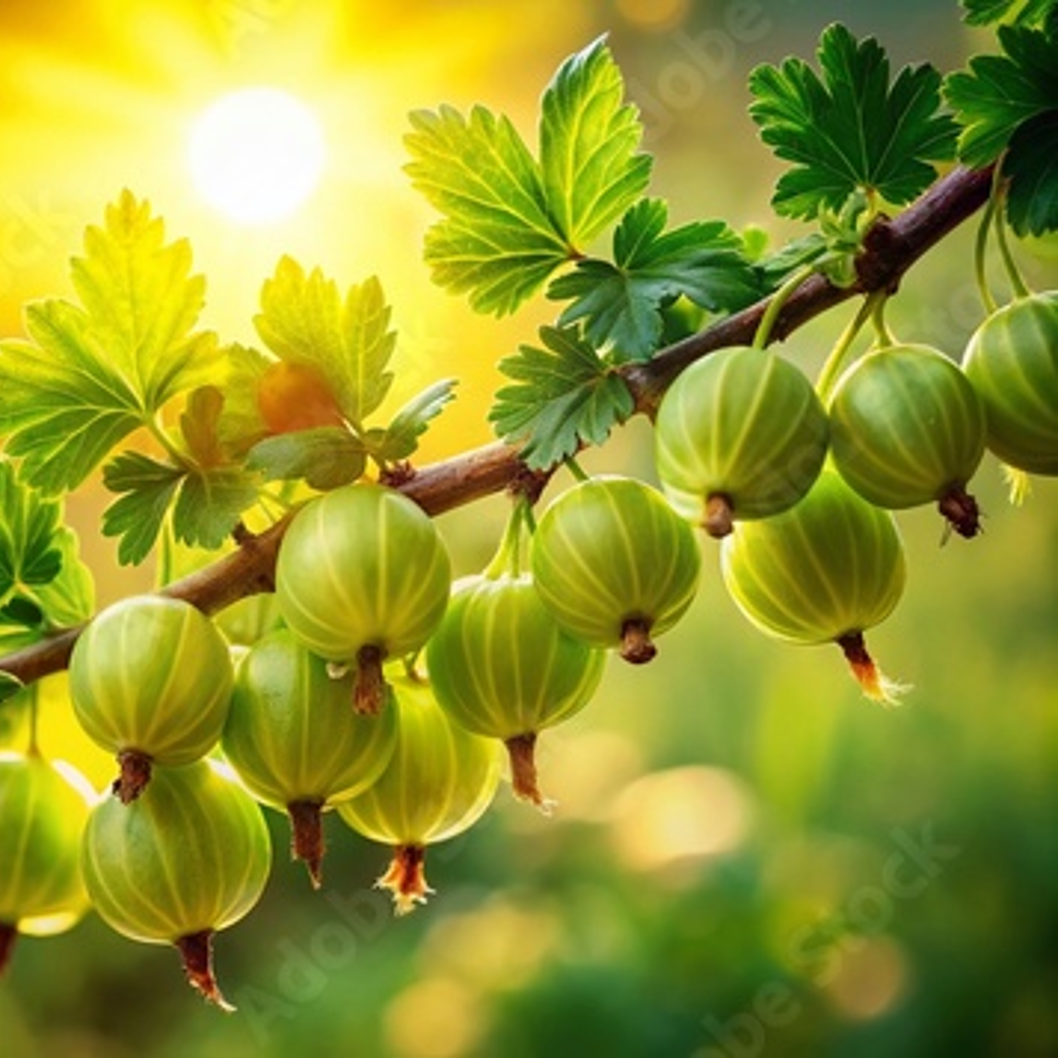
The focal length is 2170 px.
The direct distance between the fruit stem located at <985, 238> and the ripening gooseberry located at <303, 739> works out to 8cm.
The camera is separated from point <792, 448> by 20cm.
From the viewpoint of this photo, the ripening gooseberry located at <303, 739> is 21cm away.
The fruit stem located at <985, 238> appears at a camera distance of 20cm.
